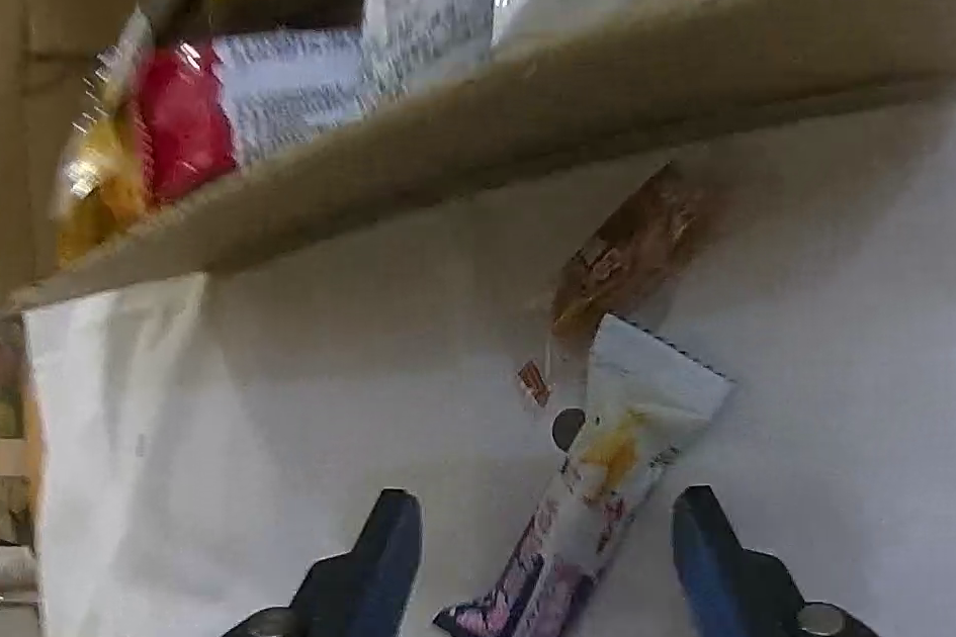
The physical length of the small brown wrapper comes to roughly 5.0 cm.
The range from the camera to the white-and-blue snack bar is 12.9 cm.
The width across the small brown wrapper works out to 1.9 cm.
